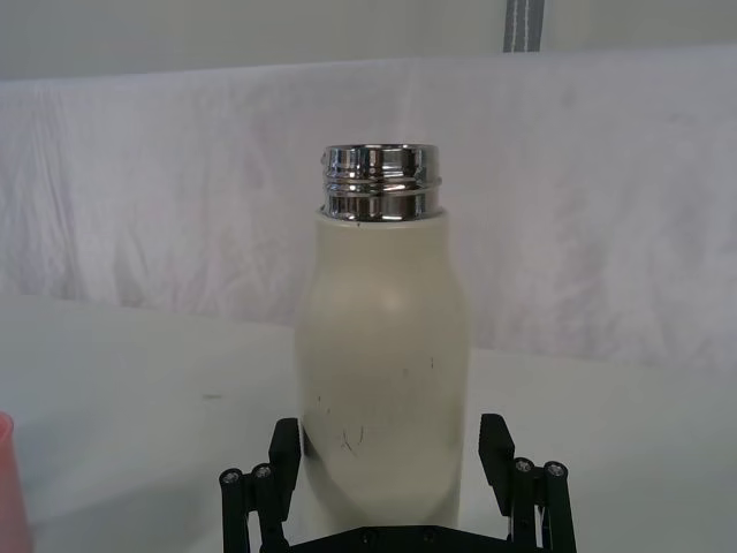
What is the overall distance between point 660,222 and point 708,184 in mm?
55

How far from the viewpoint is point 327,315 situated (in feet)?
0.524

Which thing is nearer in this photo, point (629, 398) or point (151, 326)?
point (629, 398)

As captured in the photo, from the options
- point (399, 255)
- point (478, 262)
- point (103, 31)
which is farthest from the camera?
point (103, 31)

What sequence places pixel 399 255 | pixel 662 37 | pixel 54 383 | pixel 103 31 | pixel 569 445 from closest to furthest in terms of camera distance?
pixel 399 255 < pixel 569 445 < pixel 54 383 < pixel 662 37 < pixel 103 31

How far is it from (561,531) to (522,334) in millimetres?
442

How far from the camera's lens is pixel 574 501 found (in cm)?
29.2

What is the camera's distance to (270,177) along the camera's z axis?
57.9 cm

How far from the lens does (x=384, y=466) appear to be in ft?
0.530

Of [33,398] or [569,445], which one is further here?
[33,398]

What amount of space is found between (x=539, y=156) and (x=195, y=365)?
0.430 m

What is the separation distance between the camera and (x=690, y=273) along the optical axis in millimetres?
485

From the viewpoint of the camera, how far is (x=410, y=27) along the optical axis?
0.705 meters

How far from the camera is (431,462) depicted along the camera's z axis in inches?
6.47

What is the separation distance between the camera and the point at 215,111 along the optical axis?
57.4cm

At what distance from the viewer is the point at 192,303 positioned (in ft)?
2.207

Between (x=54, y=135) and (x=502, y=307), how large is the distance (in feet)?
2.213

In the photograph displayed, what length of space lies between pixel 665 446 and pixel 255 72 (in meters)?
0.569

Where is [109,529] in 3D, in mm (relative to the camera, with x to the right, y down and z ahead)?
(-162, 152, 278)

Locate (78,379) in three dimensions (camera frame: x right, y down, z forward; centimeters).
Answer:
(-29.3, 9.6, 45.0)

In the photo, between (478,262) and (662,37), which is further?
(662,37)

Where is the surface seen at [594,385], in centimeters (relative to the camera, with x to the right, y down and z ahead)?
(21.0, 9.6, 42.4)

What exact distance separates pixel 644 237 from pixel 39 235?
855 mm
